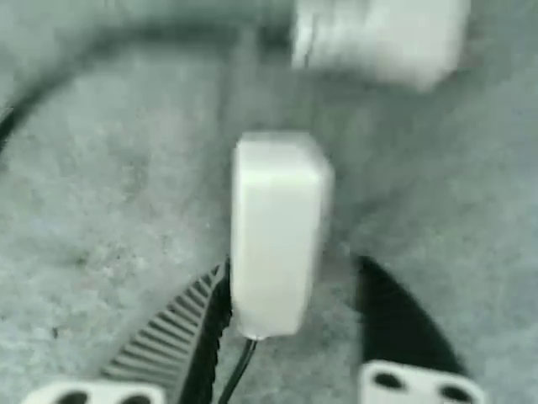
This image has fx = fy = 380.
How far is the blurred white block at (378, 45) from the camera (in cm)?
10.7
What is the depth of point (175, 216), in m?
0.117
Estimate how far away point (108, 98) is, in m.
0.104
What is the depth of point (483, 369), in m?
0.147
